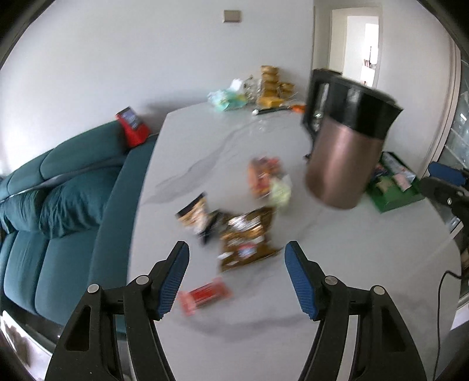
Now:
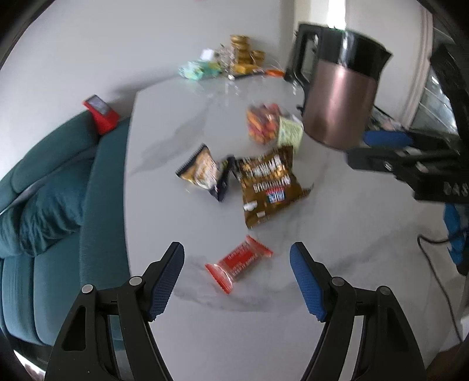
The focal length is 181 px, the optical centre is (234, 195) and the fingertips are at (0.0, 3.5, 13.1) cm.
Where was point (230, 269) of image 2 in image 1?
[194, 300]
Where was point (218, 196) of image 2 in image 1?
[205, 240]
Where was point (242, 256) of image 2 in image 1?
[205, 293]
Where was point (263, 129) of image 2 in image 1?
[258, 185]
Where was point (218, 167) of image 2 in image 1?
[207, 217]
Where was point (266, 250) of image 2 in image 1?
[227, 293]
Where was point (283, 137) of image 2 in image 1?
[273, 195]
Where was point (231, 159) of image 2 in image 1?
[219, 214]
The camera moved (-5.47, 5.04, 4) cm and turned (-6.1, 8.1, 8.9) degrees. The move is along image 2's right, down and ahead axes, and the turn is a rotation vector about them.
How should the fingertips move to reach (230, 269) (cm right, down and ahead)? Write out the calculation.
Match in image 1: (194, 300)
Lens distortion: too large to triangulate
Depth ~ 16.0 cm
Right of the camera ~ -0.4 cm
Down from the camera ~ 6.9 cm
From the fingertips = (right, down, depth) - fingertips = (-0.4, 6.9, 16.0) - (0.0, 3.5, 13.1) = (-0.4, 3.4, 2.9) cm
If I closed now, would that point be between the fingertips? no
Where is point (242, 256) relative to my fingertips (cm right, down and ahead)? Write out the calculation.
Match in image 1: (205, 293)
Lens distortion: large, but it has little effect on this depth
With the camera's turn undone = (205, 293) rotated by (6.1, -8.1, -8.9) degrees = (194, 277)
Shift in x = 194 - 242 = -48 px
Pixels from centre = 194 - 234 = -40 px
Depth = (focal length * move right - pixels from centre * move ahead) / shift = (181 * (-5.47) - (-40) * 4) / (-48) = (-990.07 - (-160)) / (-48) = -830.07 / (-48) = 17.3 cm
Right of the camera ~ 0.7 cm
Down from the camera ~ 6.0 cm
From the fingertips = (right, down, depth) - fingertips = (0.7, 6.0, 17.3) - (0.0, 3.5, 13.1) = (0.7, 2.5, 4.2) cm
If I closed now, would that point be between the fingertips? no
